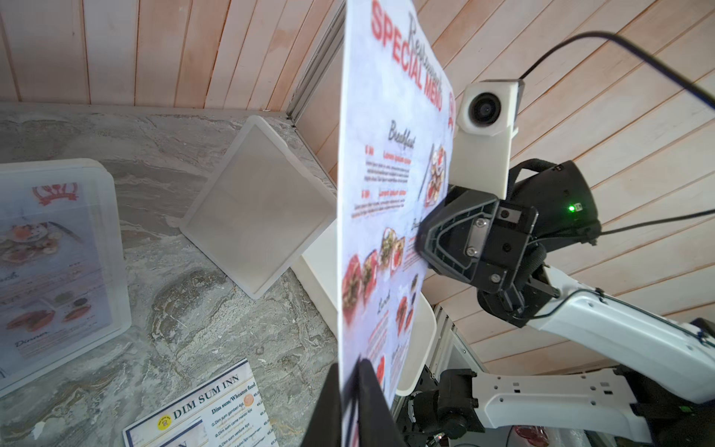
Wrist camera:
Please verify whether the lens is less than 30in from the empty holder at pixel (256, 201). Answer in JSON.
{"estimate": true}
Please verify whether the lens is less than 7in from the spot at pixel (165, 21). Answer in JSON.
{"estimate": false}
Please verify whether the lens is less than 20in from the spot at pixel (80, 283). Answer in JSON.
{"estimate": true}
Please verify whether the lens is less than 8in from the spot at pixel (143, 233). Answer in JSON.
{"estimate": false}
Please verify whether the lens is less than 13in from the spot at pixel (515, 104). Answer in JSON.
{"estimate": true}
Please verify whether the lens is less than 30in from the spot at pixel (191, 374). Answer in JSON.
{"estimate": true}
